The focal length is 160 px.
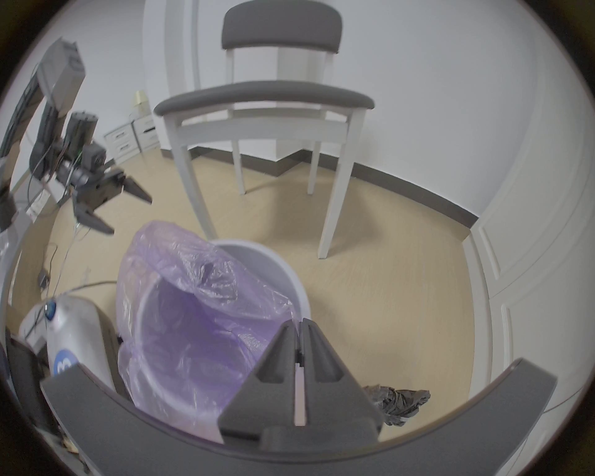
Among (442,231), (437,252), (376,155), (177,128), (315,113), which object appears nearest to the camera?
(177,128)

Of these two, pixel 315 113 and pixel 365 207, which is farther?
pixel 365 207

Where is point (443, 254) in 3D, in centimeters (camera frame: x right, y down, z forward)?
(63.7, 6.8, 54.4)

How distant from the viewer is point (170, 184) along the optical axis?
0.83 metres

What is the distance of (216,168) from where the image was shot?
95.0 cm

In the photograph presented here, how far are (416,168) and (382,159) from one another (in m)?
0.19

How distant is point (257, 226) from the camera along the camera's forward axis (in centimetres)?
60.1

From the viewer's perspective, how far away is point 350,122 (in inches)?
9.00

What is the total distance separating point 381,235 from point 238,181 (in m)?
0.67

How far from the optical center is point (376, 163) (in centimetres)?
80.6

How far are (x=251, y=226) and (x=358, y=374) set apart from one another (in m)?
0.57

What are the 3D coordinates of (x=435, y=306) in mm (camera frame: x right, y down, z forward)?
(449, 220, 397)

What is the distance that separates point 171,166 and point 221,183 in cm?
66.8

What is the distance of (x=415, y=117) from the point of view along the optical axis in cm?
54.5

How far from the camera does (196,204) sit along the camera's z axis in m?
0.34

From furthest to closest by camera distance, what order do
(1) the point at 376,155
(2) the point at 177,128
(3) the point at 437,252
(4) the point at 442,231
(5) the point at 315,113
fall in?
(1) the point at 376,155, (4) the point at 442,231, (3) the point at 437,252, (5) the point at 315,113, (2) the point at 177,128

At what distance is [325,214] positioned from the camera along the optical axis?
2.190ft

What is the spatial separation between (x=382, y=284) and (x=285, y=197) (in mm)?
537

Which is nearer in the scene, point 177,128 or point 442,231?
point 177,128

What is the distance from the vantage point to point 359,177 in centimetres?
90.5

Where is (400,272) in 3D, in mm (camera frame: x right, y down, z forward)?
(353, 117, 485)

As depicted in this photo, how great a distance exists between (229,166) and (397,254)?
1.06m
